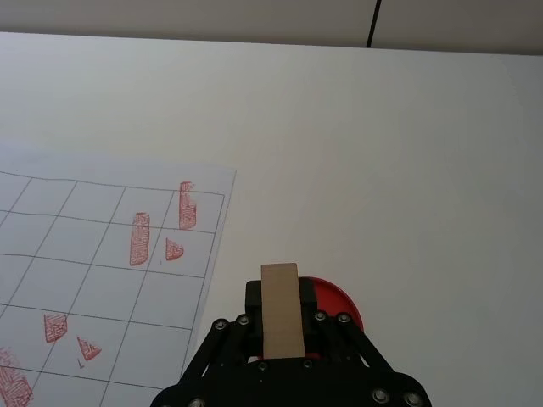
The actual distance between the tan block @ (280, 309) and the surface at (376, 233) is close to 13 cm.
The distance between the camera and the tan block @ (280, 309) comes out to 15 cm.
The camera depth at the surface at (459, 100) is 31 cm.
The camera is separated from the surface at (517, 296) by 22 cm.
The surface at (231, 77) appears at a camera distance of 33 cm.
Comparing the surface at (293, 106) and the surface at (376, 233), the smaller distance from the camera belongs to the surface at (376, 233).
